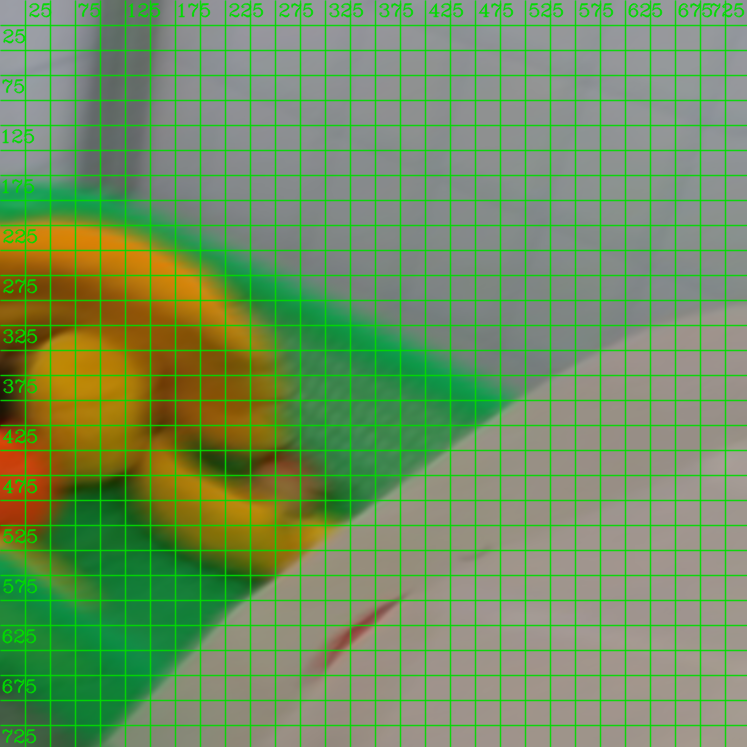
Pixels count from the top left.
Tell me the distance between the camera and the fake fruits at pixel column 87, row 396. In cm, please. 61.2
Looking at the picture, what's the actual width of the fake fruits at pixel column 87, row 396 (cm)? 6.1
